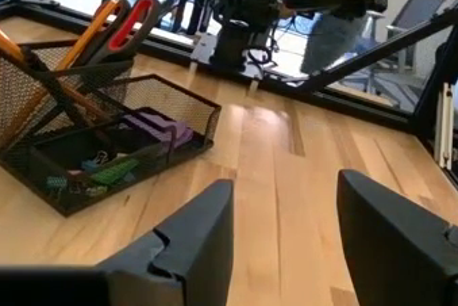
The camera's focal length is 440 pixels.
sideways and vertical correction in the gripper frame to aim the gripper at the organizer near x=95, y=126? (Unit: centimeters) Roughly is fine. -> left 15, then down 9
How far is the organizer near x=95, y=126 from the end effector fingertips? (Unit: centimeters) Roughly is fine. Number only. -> 33
